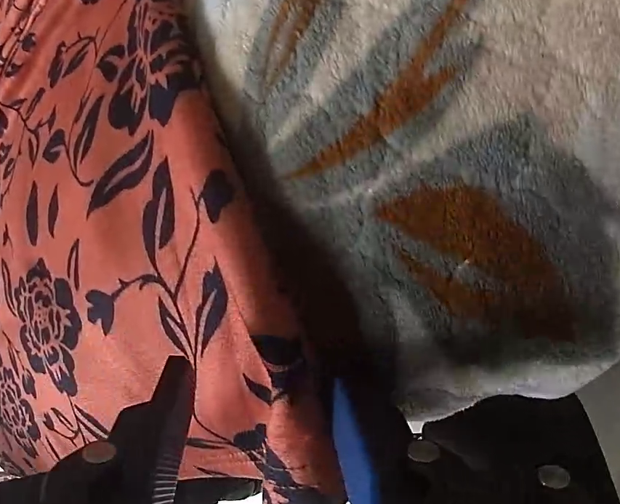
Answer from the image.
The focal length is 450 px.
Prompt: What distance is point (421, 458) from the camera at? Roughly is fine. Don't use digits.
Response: seventy-nine millimetres

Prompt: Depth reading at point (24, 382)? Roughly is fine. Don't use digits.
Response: two hundred twenty-one millimetres

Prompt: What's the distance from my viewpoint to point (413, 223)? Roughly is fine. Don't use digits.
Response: one hundred millimetres

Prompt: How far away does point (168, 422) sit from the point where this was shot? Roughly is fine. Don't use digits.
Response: ninety-three millimetres

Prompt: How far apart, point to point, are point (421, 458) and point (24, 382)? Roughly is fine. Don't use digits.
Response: two hundred forty-three millimetres

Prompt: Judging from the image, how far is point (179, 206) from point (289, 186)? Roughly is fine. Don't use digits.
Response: thirty-nine millimetres

